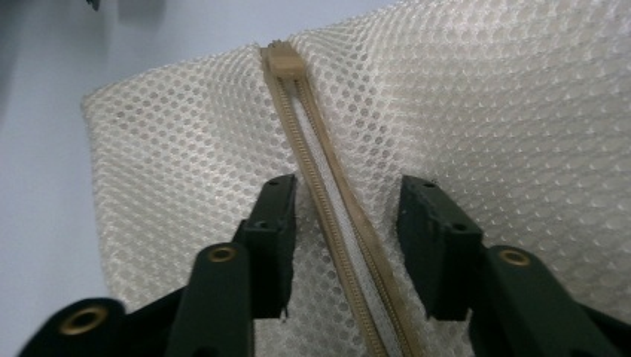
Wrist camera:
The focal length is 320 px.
### the surface at (445, 165) further than 20 centimeters from cam
Return a boolean.
False

### Checking: how far is the surface at (362, 140) from the surface at (142, 292)?
About 7.6 centimeters

### distance from the surface at (78, 26) to the surface at (445, 165)?
About 17.4 centimeters

### Who's farther from the camera here, the surface at (78, 26) or the surface at (362, 140)?
The surface at (78, 26)

